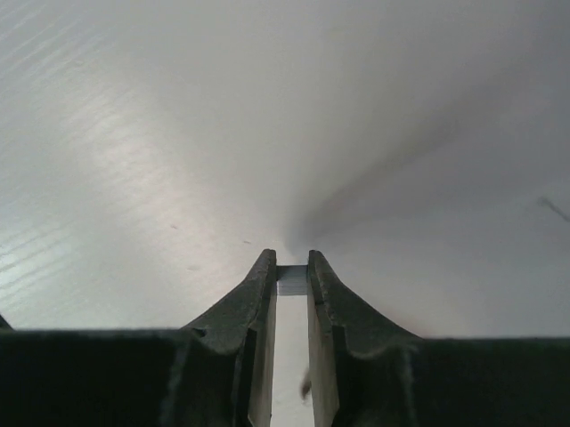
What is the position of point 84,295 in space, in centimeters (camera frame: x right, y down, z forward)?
(-9.2, 3.8, 17.7)

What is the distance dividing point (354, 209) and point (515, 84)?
77 millimetres

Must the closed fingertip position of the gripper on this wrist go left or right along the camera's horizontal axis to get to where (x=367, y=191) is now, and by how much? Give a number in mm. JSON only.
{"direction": "right", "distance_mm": 31}

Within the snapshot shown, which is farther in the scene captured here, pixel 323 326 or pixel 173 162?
pixel 173 162

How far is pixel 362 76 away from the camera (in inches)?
5.62

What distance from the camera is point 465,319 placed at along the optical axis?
0.172 m

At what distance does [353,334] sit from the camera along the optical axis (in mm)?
73

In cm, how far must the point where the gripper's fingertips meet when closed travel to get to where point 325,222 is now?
2.3

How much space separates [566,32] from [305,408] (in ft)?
0.646

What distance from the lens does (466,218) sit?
0.158m

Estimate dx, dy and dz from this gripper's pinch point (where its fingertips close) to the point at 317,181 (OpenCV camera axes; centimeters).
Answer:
(1.0, -3.0, 0.6)

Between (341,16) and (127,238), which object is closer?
(341,16)

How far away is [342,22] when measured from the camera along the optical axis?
137mm

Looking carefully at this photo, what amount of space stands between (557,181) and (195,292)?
6.32 inches

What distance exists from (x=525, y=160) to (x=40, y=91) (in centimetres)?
19.3

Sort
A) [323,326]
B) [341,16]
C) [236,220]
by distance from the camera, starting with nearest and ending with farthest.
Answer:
[323,326] → [341,16] → [236,220]

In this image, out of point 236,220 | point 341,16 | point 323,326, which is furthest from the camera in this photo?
point 236,220

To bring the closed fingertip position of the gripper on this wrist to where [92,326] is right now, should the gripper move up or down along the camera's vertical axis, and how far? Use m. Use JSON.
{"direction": "down", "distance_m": 0.036}

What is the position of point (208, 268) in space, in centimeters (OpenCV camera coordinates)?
(-3.3, 2.4, 17.0)

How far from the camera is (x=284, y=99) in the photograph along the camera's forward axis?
0.481 ft

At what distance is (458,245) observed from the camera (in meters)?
0.162

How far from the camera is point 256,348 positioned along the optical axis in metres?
0.068

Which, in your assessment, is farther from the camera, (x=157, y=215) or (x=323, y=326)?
(x=157, y=215)

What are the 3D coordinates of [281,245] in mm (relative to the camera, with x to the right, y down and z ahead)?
(-1, 14, 166)

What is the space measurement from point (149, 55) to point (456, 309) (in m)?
0.167

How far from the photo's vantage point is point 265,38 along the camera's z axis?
0.140m

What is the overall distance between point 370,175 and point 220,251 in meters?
0.071
